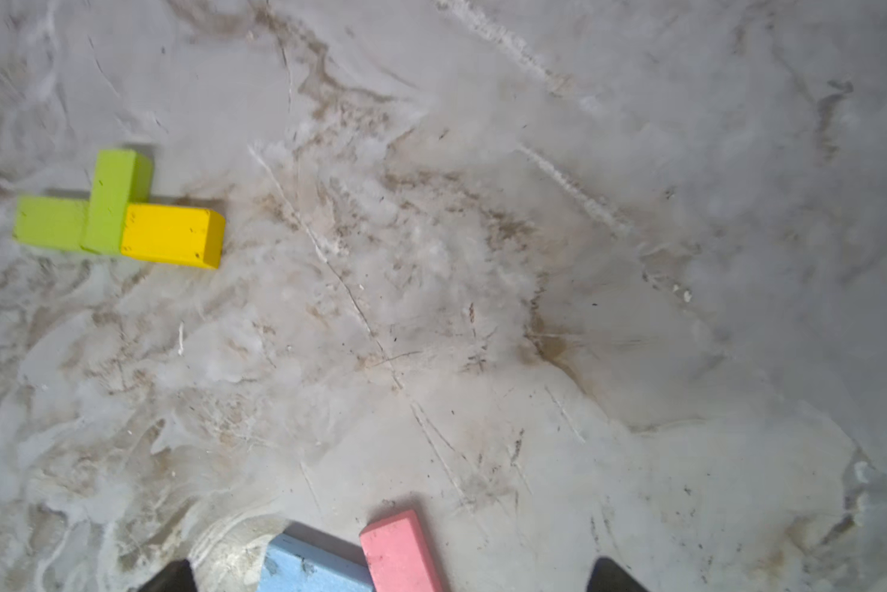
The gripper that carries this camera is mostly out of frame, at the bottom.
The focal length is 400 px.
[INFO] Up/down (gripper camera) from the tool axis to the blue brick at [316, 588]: down
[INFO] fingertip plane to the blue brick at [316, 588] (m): 0.07
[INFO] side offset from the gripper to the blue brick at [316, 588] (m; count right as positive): -0.04
